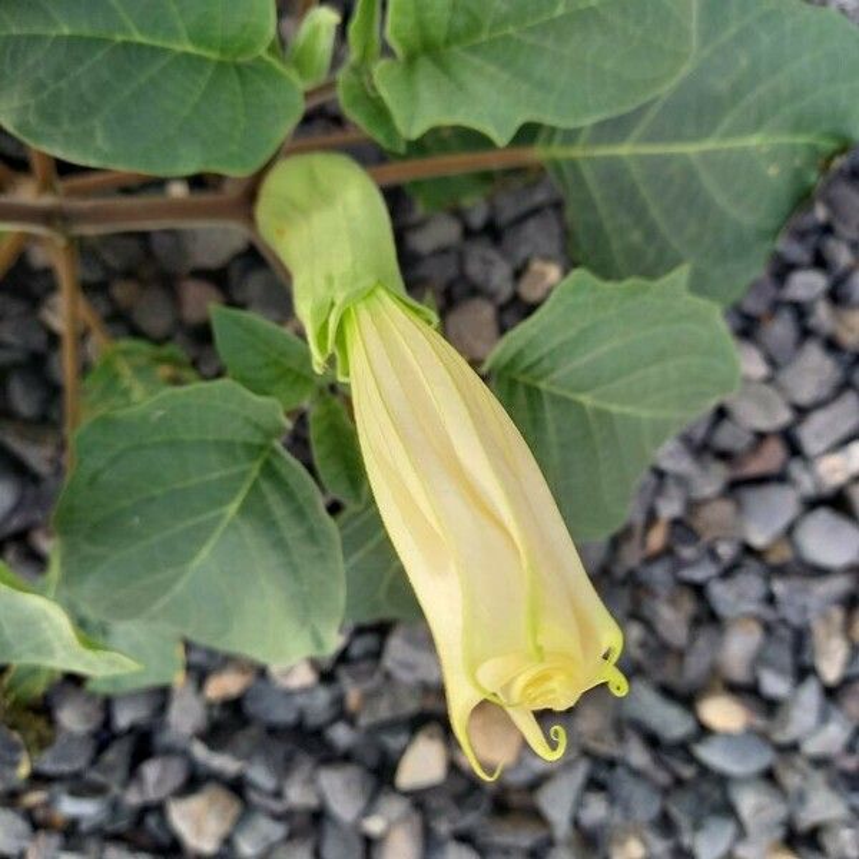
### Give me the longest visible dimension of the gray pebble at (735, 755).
2.1cm

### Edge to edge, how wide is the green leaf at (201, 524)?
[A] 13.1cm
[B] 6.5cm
B

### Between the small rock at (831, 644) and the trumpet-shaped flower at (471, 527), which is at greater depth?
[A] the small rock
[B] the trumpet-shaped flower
A

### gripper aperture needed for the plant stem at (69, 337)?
0.3cm

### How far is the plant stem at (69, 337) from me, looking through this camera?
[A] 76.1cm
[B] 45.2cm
B

